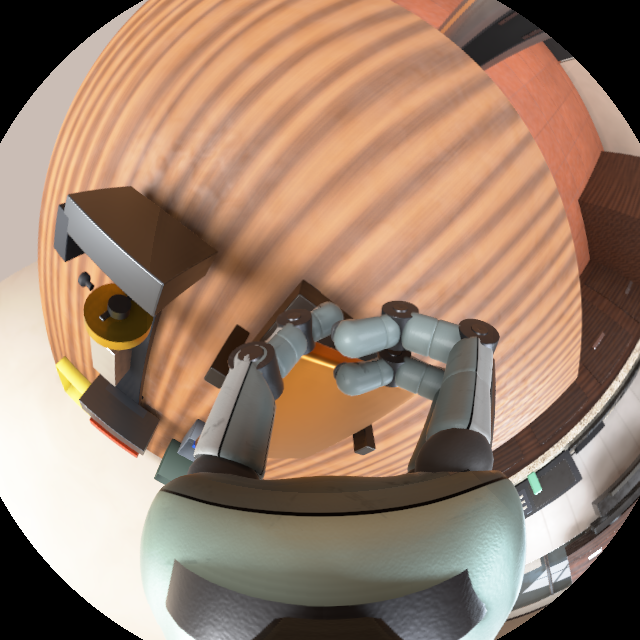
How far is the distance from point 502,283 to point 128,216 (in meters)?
0.509

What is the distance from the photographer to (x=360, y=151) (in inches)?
7.69

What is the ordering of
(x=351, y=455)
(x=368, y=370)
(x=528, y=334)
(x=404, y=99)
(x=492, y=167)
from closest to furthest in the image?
(x=368, y=370), (x=404, y=99), (x=492, y=167), (x=528, y=334), (x=351, y=455)

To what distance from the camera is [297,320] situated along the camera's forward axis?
10.7 centimetres

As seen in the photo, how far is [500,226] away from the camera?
0.223 m

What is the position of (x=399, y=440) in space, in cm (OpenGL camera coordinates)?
(20.1, -30.4, -47.4)

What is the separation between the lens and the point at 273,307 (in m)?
0.296

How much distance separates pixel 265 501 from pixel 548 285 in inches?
20.39

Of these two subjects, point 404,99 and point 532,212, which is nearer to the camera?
point 404,99

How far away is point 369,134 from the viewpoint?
18.4cm

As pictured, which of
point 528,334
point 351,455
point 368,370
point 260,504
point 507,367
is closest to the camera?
point 260,504

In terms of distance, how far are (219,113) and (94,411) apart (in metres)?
0.661

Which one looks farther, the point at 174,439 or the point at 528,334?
the point at 174,439

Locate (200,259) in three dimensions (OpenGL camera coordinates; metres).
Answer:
(-0.124, 0.063, -0.199)

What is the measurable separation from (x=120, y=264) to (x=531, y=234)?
0.531 meters

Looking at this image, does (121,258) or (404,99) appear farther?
(404,99)

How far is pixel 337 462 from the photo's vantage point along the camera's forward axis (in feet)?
1.752

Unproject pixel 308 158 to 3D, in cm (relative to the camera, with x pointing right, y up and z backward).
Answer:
(-1.3, 18.2, -20.2)

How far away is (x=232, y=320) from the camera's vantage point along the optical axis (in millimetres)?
308

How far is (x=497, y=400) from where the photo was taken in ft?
1.363

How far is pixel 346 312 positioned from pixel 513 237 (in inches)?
11.53

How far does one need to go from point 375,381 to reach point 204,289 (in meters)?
0.278

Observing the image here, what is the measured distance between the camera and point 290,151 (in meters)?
0.197
